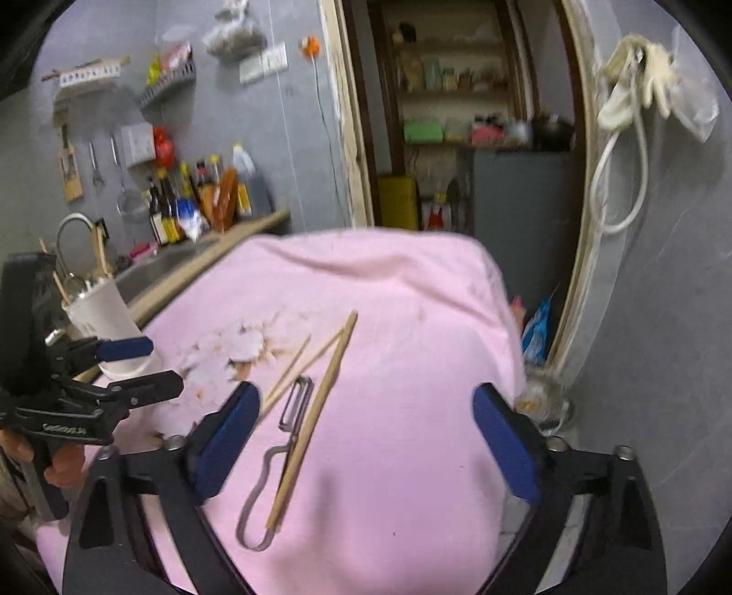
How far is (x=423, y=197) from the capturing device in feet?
6.176

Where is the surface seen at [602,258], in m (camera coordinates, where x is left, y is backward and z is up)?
(-0.720, -0.611, 0.143)

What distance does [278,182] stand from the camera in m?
0.800

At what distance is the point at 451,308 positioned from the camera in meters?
0.288

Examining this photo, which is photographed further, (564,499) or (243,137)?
(243,137)

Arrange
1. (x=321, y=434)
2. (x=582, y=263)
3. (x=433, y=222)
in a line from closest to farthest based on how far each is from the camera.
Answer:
(x=321, y=434) < (x=582, y=263) < (x=433, y=222)

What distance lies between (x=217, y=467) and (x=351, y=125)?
812 mm

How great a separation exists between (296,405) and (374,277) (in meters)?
0.207

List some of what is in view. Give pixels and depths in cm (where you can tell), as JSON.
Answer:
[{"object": "pink flowered cloth", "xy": [411, 366], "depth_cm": 23.4}, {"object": "white utensil holder", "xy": [105, 321]}, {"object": "metal peeler", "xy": [283, 453], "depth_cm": 17.9}, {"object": "thick wooden chopstick", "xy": [309, 421], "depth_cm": 20.1}, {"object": "sink", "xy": [155, 266], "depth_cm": 75.0}]

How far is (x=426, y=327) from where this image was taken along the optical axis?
27.2 cm

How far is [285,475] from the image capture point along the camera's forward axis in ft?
0.521

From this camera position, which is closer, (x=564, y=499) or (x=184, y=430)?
(x=564, y=499)

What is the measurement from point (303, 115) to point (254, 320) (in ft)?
2.141

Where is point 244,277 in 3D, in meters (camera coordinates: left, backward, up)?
(0.198, -0.437, 0.047)

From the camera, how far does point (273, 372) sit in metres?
0.258

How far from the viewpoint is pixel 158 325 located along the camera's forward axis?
35.8cm

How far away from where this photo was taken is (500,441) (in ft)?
0.251

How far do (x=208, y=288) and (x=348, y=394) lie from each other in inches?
13.44
